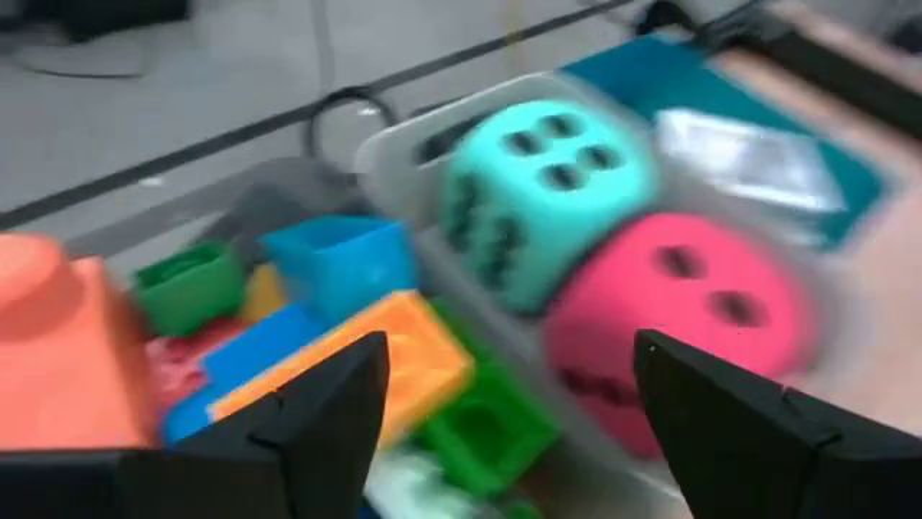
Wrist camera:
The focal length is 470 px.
Prompt: In a 180-degree rotated copy of this photo, is the gripper to the right of the red die near (680,278)?
Response: yes

Prompt: For the green brick near (190,290) to have a larger x coordinate than the red die near (680,278), which way must the x-axis increase across the image: left or right?
Response: left

Prompt: Along the camera's left-right direction, which way would the green brick near (190,290) have to move to get closer to the cyan die near (552,167): left or right?
Response: right

